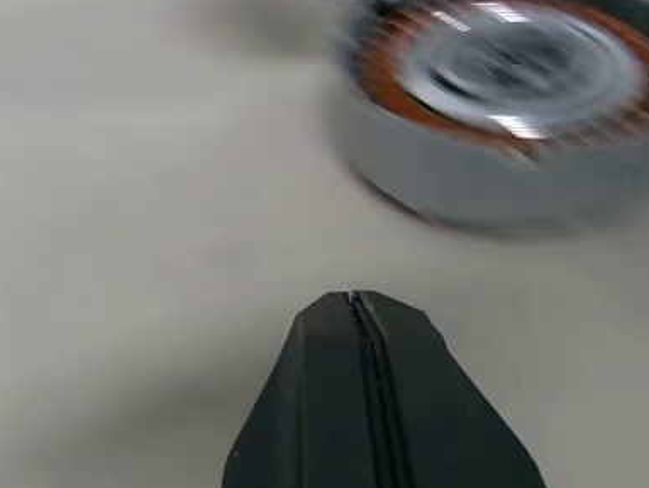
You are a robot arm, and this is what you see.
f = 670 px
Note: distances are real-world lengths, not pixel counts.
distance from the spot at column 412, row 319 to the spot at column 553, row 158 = 73 mm
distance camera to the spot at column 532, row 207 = 151 mm
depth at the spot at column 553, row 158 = 142 mm
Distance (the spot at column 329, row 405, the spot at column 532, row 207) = 98 mm
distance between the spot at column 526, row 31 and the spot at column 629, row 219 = 58 mm
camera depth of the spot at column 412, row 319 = 85 mm
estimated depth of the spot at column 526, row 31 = 183 mm
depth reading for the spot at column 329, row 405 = 68 mm
